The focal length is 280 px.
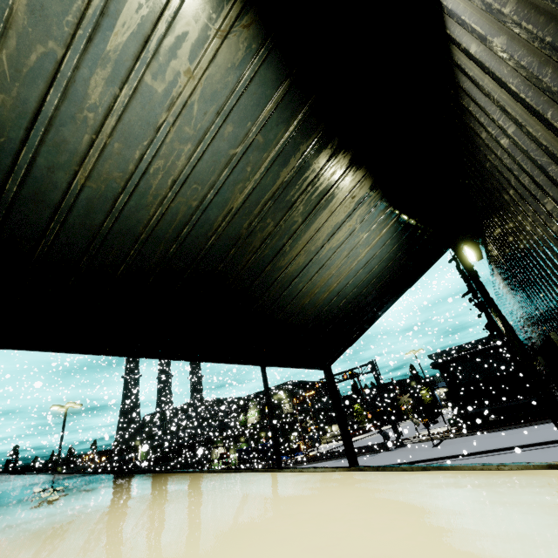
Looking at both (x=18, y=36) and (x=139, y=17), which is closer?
(x=18, y=36)

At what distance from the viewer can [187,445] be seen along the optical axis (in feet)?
207

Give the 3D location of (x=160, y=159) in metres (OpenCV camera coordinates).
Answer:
(-1.48, -1.51, 3.50)

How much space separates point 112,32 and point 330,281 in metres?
5.87

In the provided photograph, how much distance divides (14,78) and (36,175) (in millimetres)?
882

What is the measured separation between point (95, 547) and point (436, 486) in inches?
60.7

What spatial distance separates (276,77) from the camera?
3.56 metres

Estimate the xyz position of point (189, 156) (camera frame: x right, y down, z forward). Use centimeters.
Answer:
(-117, -160, 365)

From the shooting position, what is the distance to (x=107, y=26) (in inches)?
102

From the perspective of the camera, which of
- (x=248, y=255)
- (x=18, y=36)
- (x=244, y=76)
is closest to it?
(x=18, y=36)

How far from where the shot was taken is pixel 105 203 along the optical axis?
3512 millimetres

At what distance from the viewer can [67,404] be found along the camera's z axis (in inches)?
1010

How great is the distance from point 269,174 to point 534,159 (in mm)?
3451

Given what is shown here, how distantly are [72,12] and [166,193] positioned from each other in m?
1.80

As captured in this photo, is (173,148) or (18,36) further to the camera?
(173,148)

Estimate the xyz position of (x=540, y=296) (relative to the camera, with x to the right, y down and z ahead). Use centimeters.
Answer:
(263, 18, 281)

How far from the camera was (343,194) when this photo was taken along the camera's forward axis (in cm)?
544

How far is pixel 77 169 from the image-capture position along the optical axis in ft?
10.4

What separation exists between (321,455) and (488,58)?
46.8m

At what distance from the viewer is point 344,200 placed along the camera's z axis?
5547 millimetres

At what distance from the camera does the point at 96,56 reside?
2680 millimetres

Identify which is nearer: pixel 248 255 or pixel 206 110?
pixel 206 110

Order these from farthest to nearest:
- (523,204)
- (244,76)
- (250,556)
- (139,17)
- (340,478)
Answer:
(244,76) → (139,17) → (523,204) → (340,478) → (250,556)
